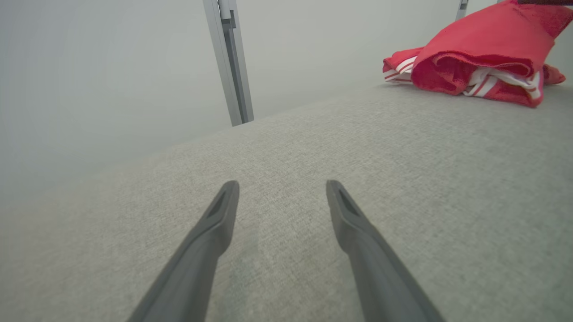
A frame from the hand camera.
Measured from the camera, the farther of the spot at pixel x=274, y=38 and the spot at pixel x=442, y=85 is the spot at pixel x=274, y=38.
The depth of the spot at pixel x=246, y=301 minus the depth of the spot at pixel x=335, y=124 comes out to -0.141m.
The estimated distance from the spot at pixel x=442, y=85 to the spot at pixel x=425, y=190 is 0.227m.
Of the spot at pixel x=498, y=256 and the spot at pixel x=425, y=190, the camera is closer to the spot at pixel x=498, y=256.
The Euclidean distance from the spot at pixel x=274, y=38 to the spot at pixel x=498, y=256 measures 0.579m.
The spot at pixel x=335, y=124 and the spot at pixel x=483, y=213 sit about 0.150m from each other.
